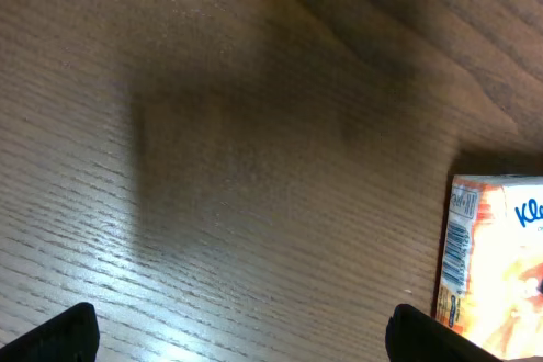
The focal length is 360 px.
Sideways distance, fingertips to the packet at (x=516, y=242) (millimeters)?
right 108 mm
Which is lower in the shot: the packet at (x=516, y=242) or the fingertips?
the fingertips
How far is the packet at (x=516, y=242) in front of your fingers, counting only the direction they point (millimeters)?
45 mm
